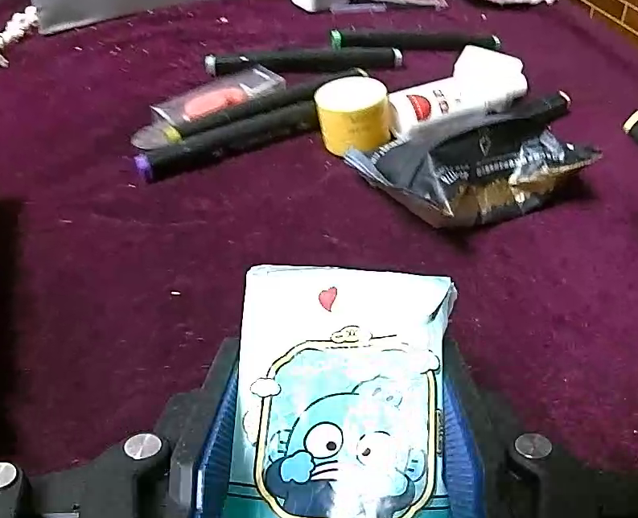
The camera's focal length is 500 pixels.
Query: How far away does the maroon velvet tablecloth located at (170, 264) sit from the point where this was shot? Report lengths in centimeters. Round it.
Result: 22 cm
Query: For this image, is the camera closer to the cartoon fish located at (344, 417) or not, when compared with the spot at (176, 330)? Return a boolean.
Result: True
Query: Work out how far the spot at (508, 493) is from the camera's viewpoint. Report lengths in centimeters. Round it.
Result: 7 cm
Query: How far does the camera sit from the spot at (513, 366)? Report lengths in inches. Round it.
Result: 7 in
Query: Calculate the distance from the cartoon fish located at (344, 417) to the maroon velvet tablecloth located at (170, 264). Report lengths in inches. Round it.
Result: 6 in
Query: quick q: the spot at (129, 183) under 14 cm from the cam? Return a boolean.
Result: False
